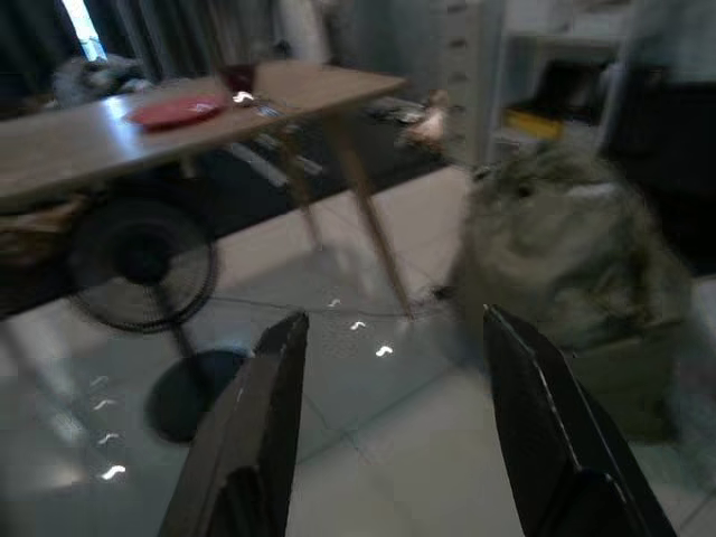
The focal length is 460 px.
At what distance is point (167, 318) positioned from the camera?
95.3 cm

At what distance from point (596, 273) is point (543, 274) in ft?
0.297

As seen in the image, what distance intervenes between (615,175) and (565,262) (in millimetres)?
228

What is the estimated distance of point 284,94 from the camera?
979mm

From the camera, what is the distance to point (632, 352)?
794mm

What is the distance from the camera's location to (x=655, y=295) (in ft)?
2.647

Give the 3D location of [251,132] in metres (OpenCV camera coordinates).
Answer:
(-0.205, -0.246, 0.829)

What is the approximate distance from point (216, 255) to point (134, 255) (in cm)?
16.2

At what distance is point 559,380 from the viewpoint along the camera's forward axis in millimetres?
81

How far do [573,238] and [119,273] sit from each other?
2.959 feet

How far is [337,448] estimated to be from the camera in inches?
40.21

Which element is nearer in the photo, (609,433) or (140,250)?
(609,433)

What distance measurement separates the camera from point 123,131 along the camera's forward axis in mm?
905

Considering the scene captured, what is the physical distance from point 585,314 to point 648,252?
0.173 metres

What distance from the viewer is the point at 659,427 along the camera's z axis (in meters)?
0.881

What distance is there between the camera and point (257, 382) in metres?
0.081

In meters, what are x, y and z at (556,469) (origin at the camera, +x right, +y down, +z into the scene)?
(0.029, 0.031, 0.071)

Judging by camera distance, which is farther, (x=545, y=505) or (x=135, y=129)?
(x=135, y=129)

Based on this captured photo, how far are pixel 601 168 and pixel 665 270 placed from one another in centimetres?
23.4

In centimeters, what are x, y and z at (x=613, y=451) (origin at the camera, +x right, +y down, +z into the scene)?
(3.8, 2.8, 7.0)

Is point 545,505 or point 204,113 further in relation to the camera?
point 204,113
